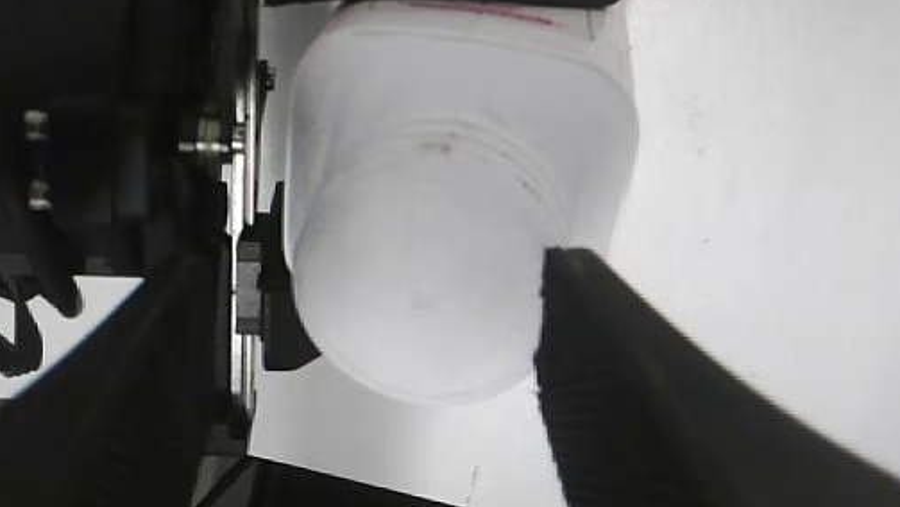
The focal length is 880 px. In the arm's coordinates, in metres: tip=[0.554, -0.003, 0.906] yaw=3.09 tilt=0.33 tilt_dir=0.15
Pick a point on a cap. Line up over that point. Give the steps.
Cap: pixel (428, 292)
Spot straight below the gripper: (383, 307)
Gap right in the picture ≈ 0.006 m
Gap up in the picture ≈ 0.003 m
Picture right, in the arm's axes = (cos(yaw), sin(yaw)) = (cos(3.09), sin(3.09)) = (-0.999, 0.052)
Picture up, in the arm's axes = (-sin(yaw), cos(yaw)) = (-0.052, -0.999)
Move = gap right · picture right + gap up · picture up = 0.006 · (-0.999, 0.052) + 0.003 · (-0.052, -0.999) = (-0.006, -0.003) m
Target = tip + move = (0.554, -0.003) + (-0.006, -0.003) = (0.548, -0.006) m
Distance to move = √((-0.006)² + (-0.003)²) = 0.007 m
Already lined up (within 0.02 m)? 0.007 < 0.02, so yes
